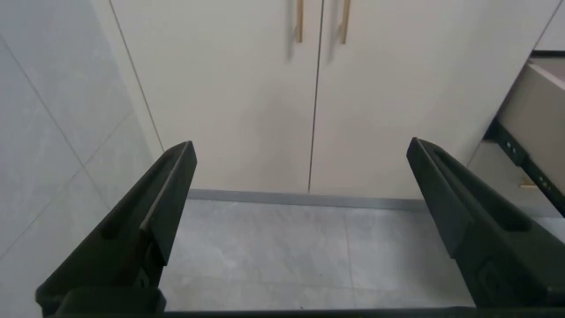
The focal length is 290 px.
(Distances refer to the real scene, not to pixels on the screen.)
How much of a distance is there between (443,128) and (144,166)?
0.777m

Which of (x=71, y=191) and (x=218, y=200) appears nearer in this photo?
(x=71, y=191)

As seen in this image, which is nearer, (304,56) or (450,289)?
(304,56)

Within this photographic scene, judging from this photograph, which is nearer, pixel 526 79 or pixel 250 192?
pixel 526 79

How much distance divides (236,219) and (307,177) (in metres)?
0.297

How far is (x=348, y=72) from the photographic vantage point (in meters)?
0.628

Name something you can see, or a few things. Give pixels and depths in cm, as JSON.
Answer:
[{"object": "cabinet doors", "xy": [229, 88], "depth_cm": 67.5}]

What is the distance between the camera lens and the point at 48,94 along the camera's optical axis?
1.547ft

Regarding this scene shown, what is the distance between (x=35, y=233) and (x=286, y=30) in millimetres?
562

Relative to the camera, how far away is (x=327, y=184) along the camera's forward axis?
0.875 metres

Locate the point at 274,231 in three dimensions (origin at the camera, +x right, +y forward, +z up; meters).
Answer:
(-0.018, 0.936, -0.230)

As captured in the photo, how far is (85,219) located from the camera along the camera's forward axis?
1.859 ft

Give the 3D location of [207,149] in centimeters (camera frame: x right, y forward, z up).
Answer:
(-20.1, 80.6, 3.0)

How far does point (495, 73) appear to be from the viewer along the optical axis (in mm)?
602

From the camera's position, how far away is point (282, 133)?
0.755 meters

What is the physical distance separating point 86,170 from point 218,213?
0.487 meters

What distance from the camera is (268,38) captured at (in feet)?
1.939

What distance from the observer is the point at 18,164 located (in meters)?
0.425
